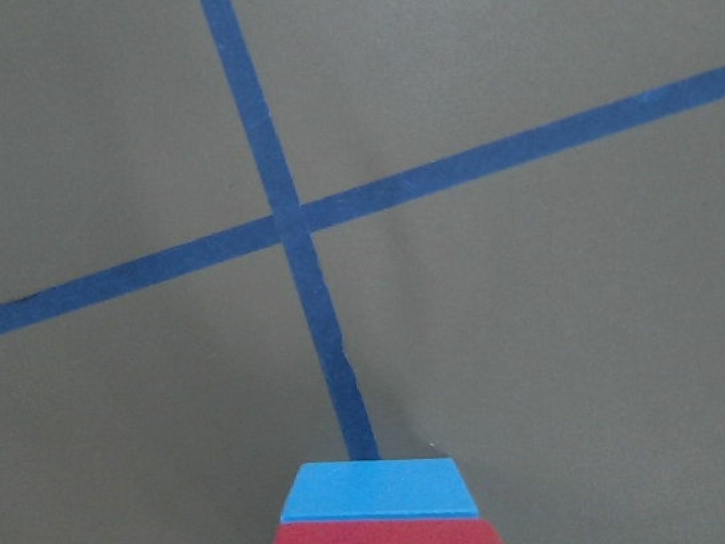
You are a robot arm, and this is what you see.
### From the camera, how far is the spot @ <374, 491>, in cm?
17.4

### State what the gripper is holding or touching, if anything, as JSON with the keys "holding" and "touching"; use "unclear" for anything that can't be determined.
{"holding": "unclear", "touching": "unclear"}

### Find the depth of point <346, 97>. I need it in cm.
21.0

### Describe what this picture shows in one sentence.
Two strips of dark blue tape cross on a plain grey surface, with a light blue and red piece, possibly part of the gripper, at the bottom edge.

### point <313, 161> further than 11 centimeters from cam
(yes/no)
Yes

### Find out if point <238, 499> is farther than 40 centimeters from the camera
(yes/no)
No

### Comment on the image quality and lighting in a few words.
Dim, slightly grainy and soft

